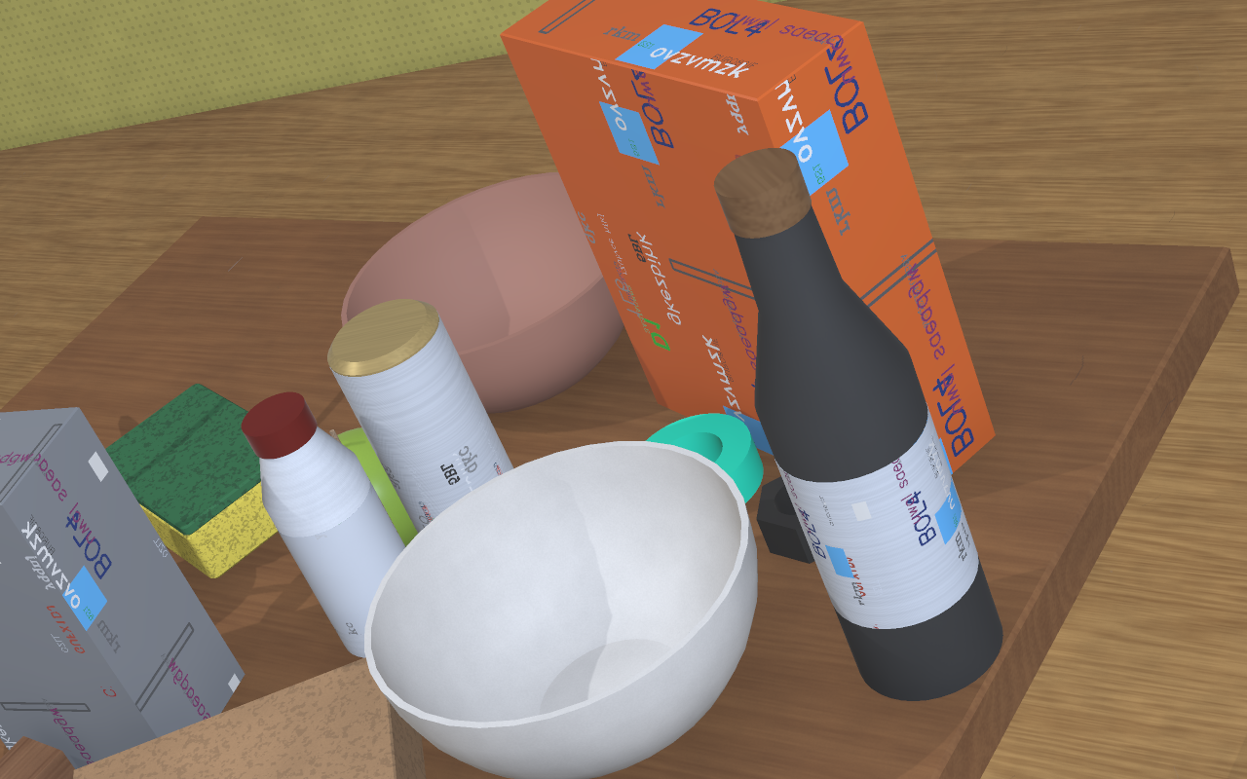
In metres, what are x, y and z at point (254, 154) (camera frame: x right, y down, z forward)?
(-0.640, -0.408, 3.706)

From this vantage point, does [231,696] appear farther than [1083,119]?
No

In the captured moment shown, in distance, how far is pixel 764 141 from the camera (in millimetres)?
826

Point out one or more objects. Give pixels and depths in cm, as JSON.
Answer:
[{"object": "bowl", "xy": [570, 612], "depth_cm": 93.4}]

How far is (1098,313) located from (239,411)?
445 millimetres

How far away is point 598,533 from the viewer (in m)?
0.93

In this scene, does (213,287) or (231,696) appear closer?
(231,696)

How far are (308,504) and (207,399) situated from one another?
0.24 meters

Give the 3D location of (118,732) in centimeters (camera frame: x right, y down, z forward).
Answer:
(-22.5, 15.3, 95.2)

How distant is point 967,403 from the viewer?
0.93m

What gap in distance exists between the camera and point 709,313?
0.95 meters

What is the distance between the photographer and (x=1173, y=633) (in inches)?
81.29

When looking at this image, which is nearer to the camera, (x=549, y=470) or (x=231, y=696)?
(x=549, y=470)

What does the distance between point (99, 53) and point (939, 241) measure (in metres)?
3.09

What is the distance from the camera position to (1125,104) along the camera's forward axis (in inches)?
112.32

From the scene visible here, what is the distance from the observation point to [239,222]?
139.1 cm

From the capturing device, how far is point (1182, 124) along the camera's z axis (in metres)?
2.77

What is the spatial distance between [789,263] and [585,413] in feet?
1.16
